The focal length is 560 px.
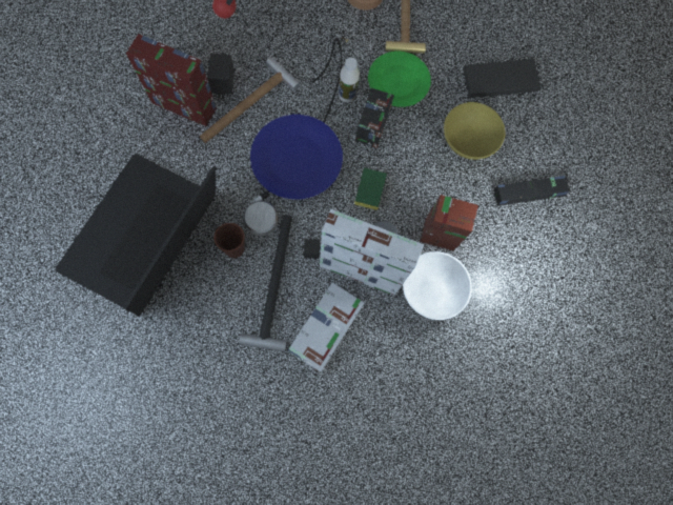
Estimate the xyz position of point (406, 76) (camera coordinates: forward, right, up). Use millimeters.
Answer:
(1569, 195, 491)

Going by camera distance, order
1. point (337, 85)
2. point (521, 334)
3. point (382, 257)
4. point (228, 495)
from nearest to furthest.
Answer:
point (382, 257) < point (228, 495) < point (521, 334) < point (337, 85)

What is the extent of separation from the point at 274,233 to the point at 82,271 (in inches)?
18.77

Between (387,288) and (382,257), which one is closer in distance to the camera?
(382,257)

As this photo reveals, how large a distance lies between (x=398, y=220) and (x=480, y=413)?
0.516 meters

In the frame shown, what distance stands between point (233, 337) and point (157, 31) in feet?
2.912

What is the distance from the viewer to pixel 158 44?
130.8cm

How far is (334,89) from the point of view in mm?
1547

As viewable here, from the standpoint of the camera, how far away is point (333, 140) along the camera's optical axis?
148.9 cm

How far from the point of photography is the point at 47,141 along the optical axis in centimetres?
147.3

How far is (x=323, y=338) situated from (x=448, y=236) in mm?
385

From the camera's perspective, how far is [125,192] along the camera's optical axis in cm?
143.4

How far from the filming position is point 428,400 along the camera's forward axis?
1344mm

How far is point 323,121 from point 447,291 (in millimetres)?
562

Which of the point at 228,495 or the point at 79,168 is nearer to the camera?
the point at 228,495

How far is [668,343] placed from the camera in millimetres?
1407

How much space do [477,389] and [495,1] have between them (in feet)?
3.657

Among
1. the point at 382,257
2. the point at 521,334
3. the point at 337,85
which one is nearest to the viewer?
the point at 382,257

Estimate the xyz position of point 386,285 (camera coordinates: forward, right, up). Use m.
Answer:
(1.343, 0.119, -0.079)

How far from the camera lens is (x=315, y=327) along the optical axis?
1.340 m

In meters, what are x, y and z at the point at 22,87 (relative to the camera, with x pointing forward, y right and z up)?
(1.510, -0.841, 0.441)

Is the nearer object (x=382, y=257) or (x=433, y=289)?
(x=382, y=257)

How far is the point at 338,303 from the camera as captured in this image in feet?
4.456
